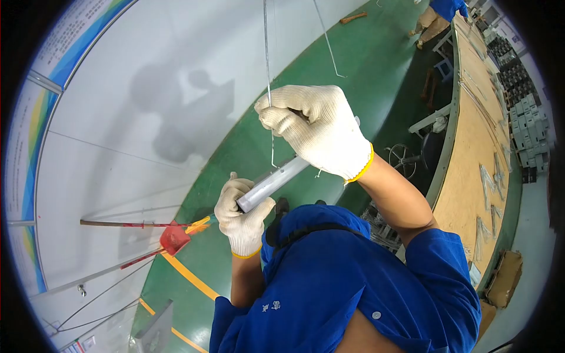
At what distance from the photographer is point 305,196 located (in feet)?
4.417

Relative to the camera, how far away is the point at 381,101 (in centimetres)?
139.8

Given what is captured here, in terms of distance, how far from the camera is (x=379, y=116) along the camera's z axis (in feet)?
4.668

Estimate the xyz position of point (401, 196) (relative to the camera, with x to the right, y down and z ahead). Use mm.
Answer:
(171, 13, 222)

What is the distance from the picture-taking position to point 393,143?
1.367m

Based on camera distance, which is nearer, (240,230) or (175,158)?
(240,230)

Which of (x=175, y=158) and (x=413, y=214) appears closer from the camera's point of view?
(x=413, y=214)

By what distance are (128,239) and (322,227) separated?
3.851 ft

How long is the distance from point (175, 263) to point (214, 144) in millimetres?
1055

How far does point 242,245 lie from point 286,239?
0.184 meters

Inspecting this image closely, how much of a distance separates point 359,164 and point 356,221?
36.6cm

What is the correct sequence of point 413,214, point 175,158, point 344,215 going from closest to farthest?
point 413,214, point 344,215, point 175,158

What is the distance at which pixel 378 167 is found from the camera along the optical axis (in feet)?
0.647

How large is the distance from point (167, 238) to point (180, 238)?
12.8cm

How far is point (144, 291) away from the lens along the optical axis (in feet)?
4.058

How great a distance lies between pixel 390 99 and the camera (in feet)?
4.485

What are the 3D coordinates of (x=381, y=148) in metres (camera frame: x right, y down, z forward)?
(0.859, -0.341, 1.404)

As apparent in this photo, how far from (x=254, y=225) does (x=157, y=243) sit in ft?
4.755

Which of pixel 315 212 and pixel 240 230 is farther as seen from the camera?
pixel 315 212

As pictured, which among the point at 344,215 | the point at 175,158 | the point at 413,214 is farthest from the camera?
the point at 175,158

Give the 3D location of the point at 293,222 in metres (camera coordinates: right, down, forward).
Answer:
(0.029, 0.102, 0.521)

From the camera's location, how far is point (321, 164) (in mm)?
184

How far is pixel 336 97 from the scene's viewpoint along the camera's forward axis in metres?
0.147
